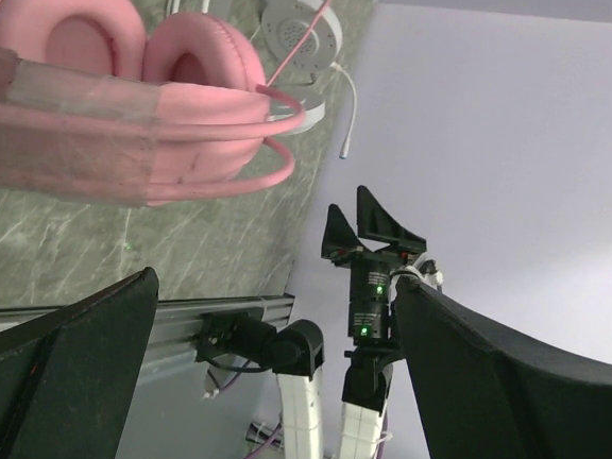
The scene depth at the surface at column 256, row 427 is 35 inches.
The camera is separated from the surface at column 400, row 151 by 36 inches.
In this photo, of the surface at column 276, row 308 and the surface at column 71, row 284, the more distant one is the surface at column 276, row 308.
From the lens, the surface at column 113, row 191 is about 5 inches away.
Along the camera's viewing axis, the surface at column 171, row 285 is 19 inches out.
The camera sees the surface at column 313, row 204 at a depth of 38 inches.
